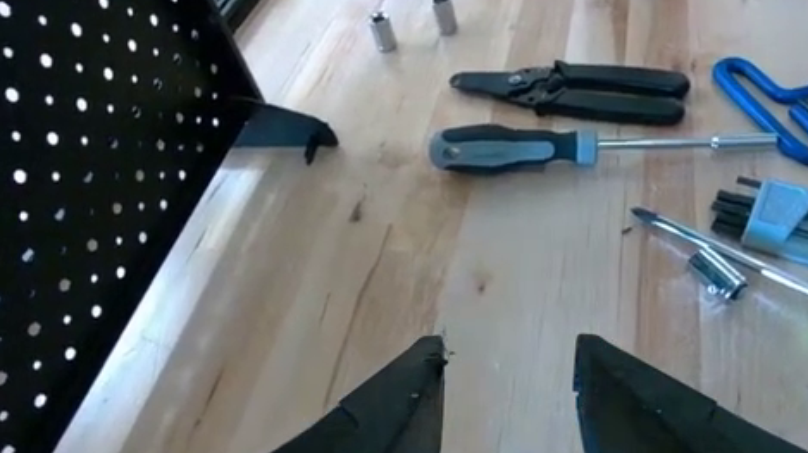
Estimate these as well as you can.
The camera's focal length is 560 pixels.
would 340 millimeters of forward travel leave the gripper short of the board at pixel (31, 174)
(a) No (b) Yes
a
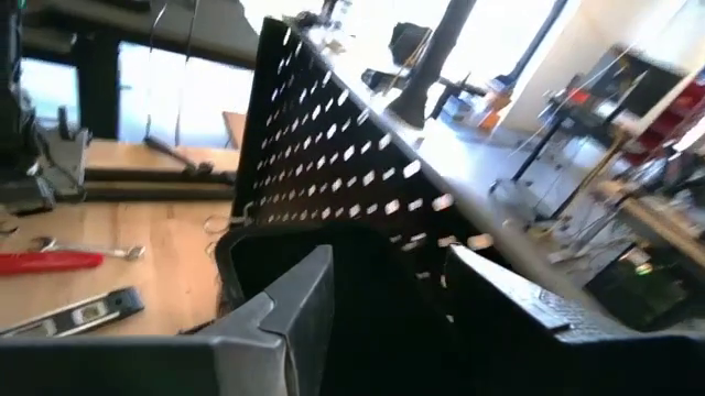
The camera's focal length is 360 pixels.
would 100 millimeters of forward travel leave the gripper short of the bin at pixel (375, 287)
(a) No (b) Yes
a
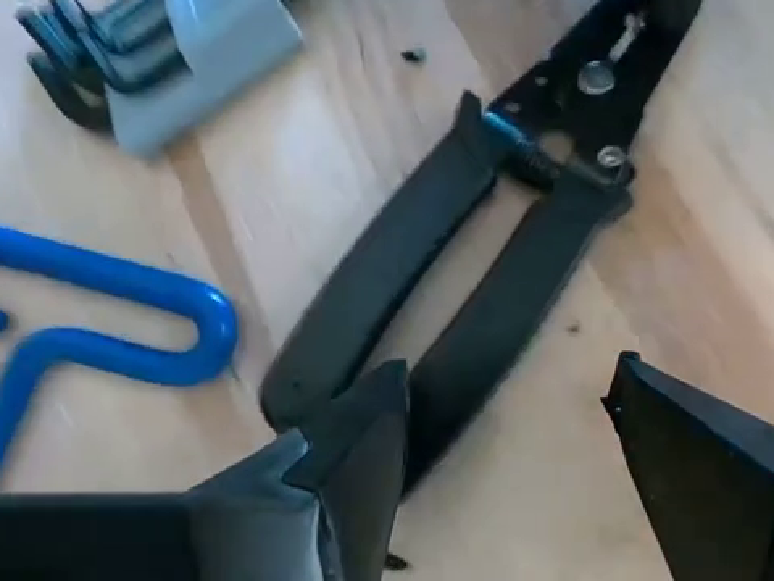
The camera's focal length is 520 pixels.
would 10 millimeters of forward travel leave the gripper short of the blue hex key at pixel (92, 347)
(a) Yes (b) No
a
